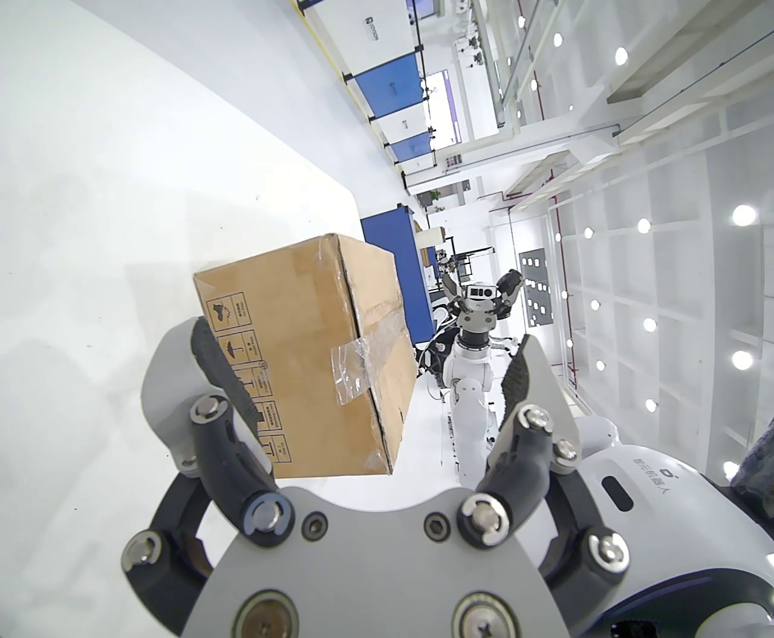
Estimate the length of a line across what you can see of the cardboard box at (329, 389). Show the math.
Physical size ≈ 23.8 cm
Opposite edges: (287, 247), (355, 474)
Apparent size = sqrt((355 - 287)^2 + (474 - 247)^2) = 237 px
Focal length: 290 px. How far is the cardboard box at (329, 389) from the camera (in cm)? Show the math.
Depth = focal length * physical size / apparent size = 290 * 23.8 / 237 = 29.1 cm
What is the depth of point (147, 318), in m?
0.240
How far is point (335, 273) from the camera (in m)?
0.265
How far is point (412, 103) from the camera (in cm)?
515.9
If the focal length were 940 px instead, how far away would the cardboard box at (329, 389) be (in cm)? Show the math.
Depth = focal length * physical size / apparent size = 940 * 23.8 / 237 = 94.4 cm
